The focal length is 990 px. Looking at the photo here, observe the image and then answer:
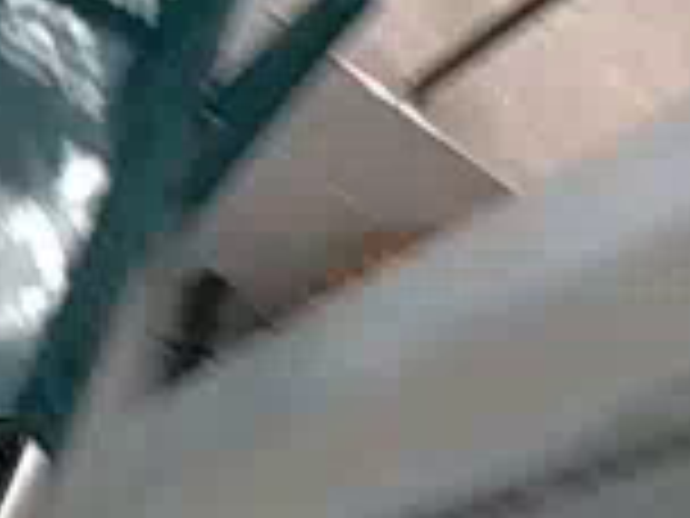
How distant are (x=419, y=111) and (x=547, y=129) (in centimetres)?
31.7

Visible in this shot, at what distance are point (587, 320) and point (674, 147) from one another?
0.05 meters

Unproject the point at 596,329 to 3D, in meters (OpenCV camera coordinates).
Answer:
(0.072, 0.020, 0.284)

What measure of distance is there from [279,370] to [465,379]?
0.263 feet

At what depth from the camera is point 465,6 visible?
1.53 meters

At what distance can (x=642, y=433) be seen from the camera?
325 millimetres

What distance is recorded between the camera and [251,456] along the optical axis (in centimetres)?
36.6

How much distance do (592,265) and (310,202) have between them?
110.1cm

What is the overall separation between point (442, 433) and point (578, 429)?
4.5 centimetres

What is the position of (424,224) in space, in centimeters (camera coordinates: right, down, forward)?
(11.1, -4.9, 137.5)

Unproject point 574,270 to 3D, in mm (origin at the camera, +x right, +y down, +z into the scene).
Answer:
(63, 3, 270)

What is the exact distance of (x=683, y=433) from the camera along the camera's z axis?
0.32 metres

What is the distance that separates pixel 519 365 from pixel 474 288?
0.091 feet

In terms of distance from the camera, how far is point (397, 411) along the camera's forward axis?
0.33m

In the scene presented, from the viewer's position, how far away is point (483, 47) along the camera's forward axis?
1246mm

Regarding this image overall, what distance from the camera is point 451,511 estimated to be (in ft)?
1.26

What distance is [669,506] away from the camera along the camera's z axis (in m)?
0.36

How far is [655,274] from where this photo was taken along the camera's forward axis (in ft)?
0.86
